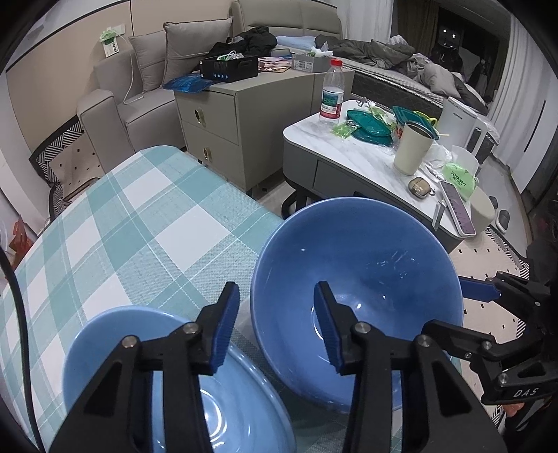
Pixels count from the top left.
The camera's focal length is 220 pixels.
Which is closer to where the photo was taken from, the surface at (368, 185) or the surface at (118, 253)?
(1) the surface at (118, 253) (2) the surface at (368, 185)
(1) the surface at (118, 253)
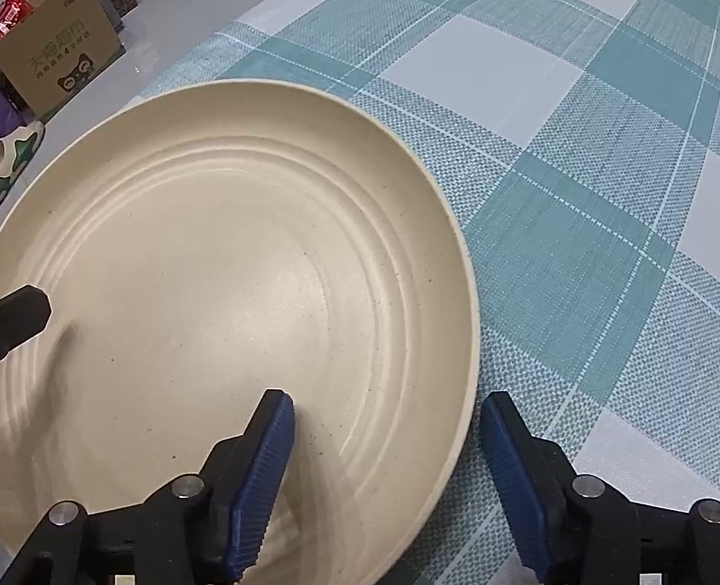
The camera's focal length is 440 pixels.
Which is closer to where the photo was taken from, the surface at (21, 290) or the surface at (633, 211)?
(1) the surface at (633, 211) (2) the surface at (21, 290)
(2) the surface at (21, 290)
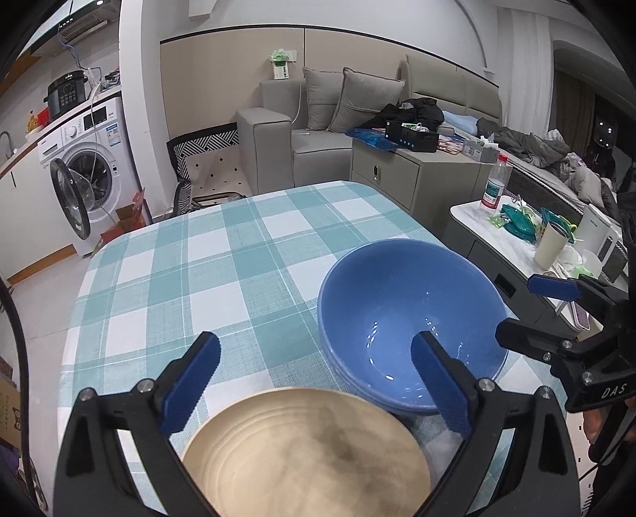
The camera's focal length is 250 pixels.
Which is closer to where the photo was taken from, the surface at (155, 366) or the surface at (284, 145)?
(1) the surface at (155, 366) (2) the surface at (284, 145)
(1) the surface at (155, 366)
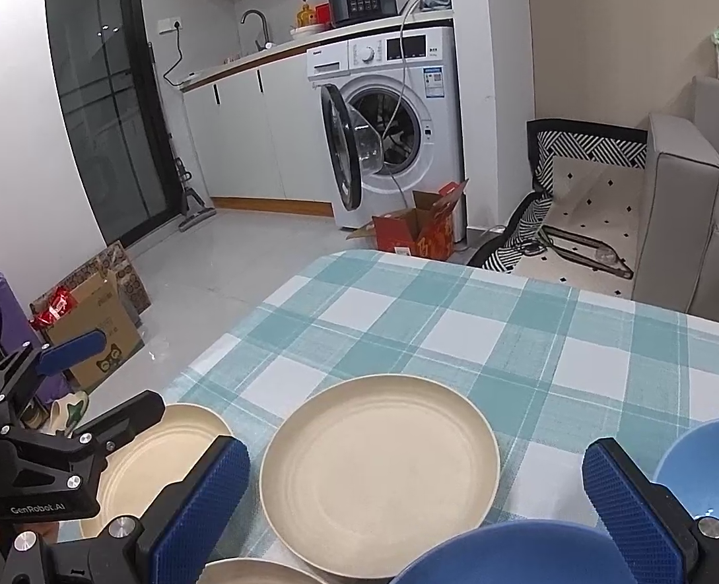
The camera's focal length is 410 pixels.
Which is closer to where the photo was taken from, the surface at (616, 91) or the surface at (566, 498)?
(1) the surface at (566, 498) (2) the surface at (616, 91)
(1) the surface at (566, 498)
